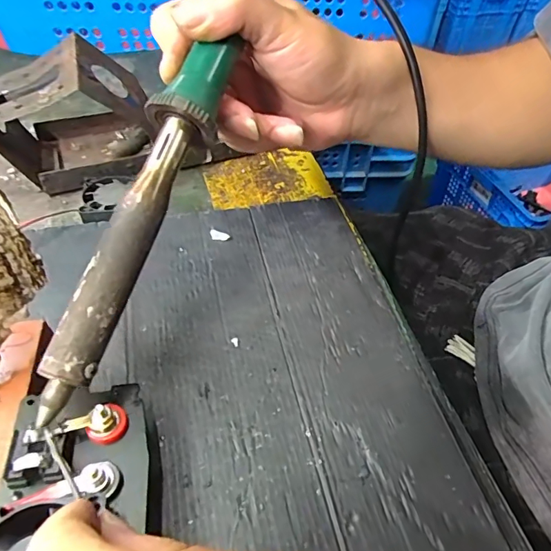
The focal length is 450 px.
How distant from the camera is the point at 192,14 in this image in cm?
20.4

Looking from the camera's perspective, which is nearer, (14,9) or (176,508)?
(176,508)

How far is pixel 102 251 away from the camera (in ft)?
0.620

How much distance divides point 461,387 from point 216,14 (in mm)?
332

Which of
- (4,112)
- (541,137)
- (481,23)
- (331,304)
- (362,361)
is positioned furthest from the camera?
(481,23)

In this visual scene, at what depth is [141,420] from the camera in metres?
0.199

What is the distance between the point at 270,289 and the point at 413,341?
8.9 cm

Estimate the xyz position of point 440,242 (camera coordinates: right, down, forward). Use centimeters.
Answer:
(19.0, -3.8, 50.0)

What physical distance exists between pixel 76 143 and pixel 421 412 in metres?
0.328

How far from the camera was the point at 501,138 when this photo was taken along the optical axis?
316 millimetres

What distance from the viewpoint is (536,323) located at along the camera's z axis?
335 millimetres

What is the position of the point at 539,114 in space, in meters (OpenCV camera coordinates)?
(0.198, -0.121, 0.319)

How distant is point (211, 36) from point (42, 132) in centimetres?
21.7

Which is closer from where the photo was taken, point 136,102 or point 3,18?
point 136,102

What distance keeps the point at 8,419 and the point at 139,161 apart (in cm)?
20.0

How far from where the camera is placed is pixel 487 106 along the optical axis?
29.6 cm

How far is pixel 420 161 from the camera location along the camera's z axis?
302 mm

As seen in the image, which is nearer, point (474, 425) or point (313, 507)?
point (313, 507)

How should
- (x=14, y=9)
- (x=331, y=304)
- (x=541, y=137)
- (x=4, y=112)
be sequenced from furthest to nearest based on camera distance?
(x=14, y=9), (x=541, y=137), (x=4, y=112), (x=331, y=304)

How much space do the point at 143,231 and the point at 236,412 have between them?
0.317 feet

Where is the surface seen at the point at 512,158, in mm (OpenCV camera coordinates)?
(184, -90, 333)

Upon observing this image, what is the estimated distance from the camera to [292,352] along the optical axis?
0.243 metres

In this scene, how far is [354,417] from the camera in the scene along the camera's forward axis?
21.8cm
